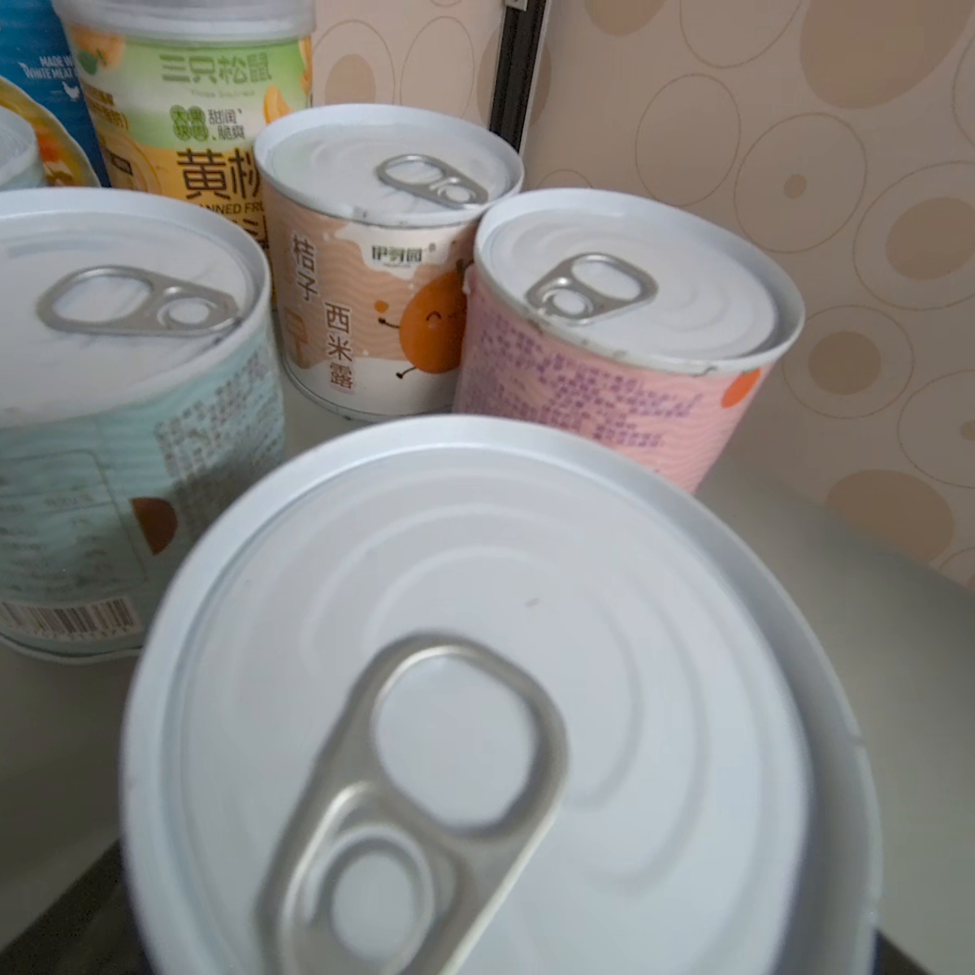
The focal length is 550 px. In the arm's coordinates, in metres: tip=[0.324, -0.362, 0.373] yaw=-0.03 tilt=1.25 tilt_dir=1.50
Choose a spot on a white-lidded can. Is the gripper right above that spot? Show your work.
White-lidded can: pixel (30, 350)
Spot straight below the gripper: (443, 803)
Offset right in the picture ≈ -0.072 m
Offset up in the picture ≈ 0.047 m
Picture right, in the arm's axes = (cos(yaw), sin(yaw)) = (cos(-0.03), sin(-0.03)) = (1.000, -0.030)
Picture up, in the arm's axes = (-sin(yaw), cos(yaw)) = (0.030, 1.000)
Move = offset right × picture right + offset up × picture up = -0.072 × (1.000, -0.030) + 0.047 × (0.030, 1.000) = (-0.071, 0.049) m
Goal = tip + move = (0.324, -0.362) + (-0.071, 0.049) = (0.253, -0.313) m
Distance to move = √((-0.071)² + 0.049²) = 0.086 m
Lined up (within 0.02 m)? 0.086 ≥ 0.02, so no
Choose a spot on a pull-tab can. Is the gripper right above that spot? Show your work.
Pull-tab can: pixel (383, 180)
Spot straight below the gripper: (443, 803)
Offset right in the picture ≈ -0.022 m
Offset up in the picture ≈ 0.129 m
Picture right, in the arm's axes = (cos(yaw), sin(yaw)) = (cos(-0.03), sin(-0.03)) = (1.000, -0.030)
Picture up, in the arm's axes = (-sin(yaw), cos(yaw)) = (0.030, 1.000)
Move = offset right × picture right + offset up × picture up = -0.022 × (1.000, -0.030) + 0.129 × (0.030, 1.000) = (-0.018, 0.130) m
Goal = tip + move = (0.324, -0.362) + (-0.018, 0.130) = (0.306, -0.232) m
Distance to move = √((-0.018)² + 0.130²) = 0.131 m
Lined up (within 0.02 m)? 0.131 ≥ 0.02, so no
